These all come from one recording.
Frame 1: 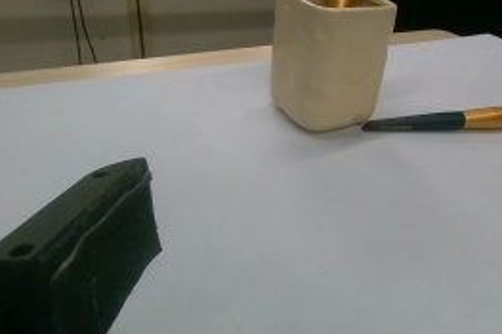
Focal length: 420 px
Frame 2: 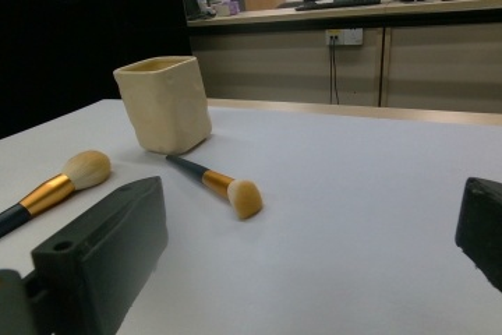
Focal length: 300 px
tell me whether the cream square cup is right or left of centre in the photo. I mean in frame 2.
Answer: left
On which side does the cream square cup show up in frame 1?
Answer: right
